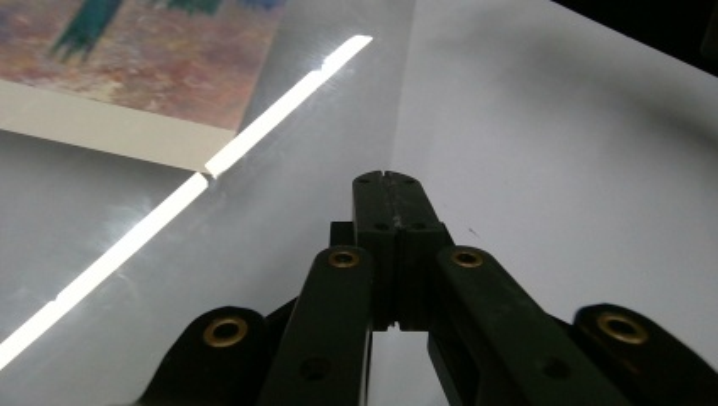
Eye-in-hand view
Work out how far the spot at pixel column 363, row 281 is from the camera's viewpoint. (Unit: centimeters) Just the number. 6.8
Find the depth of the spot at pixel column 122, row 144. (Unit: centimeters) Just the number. 14.6
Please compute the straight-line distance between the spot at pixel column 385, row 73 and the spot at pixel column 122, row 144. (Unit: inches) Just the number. 6.4
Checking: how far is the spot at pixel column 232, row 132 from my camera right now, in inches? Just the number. 6.1
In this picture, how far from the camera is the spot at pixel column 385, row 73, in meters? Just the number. 0.245
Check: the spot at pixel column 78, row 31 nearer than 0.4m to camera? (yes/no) Yes
